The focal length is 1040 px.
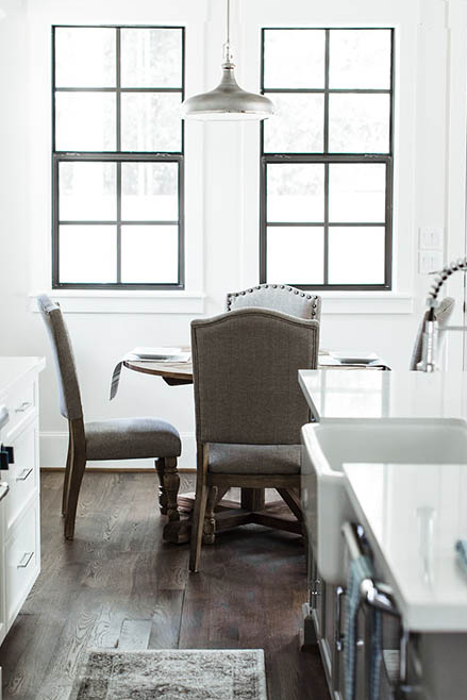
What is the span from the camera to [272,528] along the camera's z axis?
15.1 feet

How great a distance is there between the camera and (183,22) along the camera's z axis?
18.4 ft

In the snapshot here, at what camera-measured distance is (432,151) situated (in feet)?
18.7

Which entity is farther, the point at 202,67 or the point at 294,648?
the point at 202,67

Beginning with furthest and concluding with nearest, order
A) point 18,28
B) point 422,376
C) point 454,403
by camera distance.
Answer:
point 18,28, point 422,376, point 454,403

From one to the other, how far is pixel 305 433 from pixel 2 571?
3.57 ft

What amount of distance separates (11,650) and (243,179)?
317cm

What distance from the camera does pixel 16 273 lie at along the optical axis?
229 inches

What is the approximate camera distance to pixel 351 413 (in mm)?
2633

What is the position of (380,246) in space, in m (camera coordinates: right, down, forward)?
(0.83, -0.58, 5.85)

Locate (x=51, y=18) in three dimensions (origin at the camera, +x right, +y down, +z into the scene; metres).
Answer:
(-0.99, -1.80, 5.63)

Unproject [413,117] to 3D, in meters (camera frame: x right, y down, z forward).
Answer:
(0.98, -1.27, 5.66)

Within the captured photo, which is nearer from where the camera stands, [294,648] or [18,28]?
[294,648]

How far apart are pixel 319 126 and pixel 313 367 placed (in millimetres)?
2271

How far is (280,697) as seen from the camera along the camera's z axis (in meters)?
3.02

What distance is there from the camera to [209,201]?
579cm

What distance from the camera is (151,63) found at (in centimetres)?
572

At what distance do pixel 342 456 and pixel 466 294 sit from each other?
11.2 ft

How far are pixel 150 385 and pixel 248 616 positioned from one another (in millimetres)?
2396

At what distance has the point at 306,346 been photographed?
3908 millimetres

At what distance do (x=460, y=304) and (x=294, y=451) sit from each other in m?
2.09

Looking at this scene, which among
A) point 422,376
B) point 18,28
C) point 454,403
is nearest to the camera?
point 454,403

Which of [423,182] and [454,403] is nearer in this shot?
[454,403]
